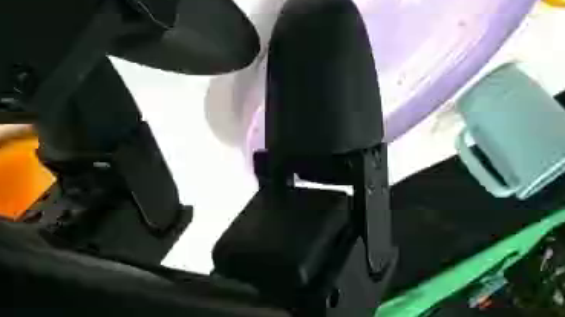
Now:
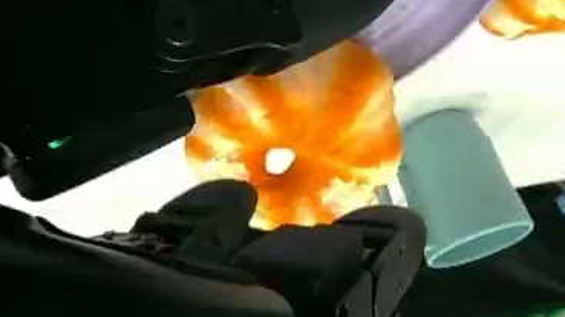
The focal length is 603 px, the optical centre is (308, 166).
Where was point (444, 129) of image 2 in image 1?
[499, 87]
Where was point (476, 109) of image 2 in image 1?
[517, 60]
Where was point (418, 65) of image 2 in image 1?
[483, 64]
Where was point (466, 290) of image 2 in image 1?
hidden
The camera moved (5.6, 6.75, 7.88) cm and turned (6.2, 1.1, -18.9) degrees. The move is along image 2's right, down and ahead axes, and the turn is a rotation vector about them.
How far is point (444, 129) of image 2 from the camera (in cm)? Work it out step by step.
Match in image 1: (499, 87)
Lens distortion: small
Corrected for the turn = (499, 87) rotated by (-6.2, -1.1, 18.9) degrees = (491, 215)
Shift in y = 215 - 129 = 86 px
Pixels from centre = 215 - 166 = 49 px
Depth = (focal length * move down - pixels from centre * move ahead) / shift = (603 * 6.75 - 49 * 7.88) / 86 = (4070.25 - 386.12) / 86 = 3684.13 / 86 = 42.8 cm
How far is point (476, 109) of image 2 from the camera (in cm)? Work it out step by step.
Match in image 1: (517, 60)
Lens distortion: small
Corrected for the turn = (517, 60) rotated by (-6.2, -1.1, 18.9) degrees = (515, 196)
Shift in y = 196 - 109 = 87 px
Pixels from centre = 196 - 166 = 30 px
Depth = (focal length * move down - pixels from centre * move ahead) / shift = (603 * 6.75 - 30 * 7.88) / 87 = (4070.25 - 236.4) / 87 = 3833.85 / 87 = 44.1 cm
